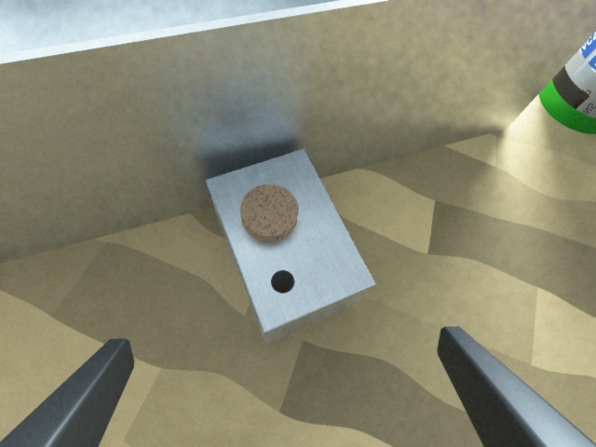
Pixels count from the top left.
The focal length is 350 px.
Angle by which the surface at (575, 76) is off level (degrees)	90°
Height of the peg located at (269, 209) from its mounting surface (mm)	7 mm
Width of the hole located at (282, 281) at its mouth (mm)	11 mm
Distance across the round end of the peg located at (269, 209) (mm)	27 mm
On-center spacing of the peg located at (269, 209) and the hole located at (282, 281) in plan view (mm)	33 mm
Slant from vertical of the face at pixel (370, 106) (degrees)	0°
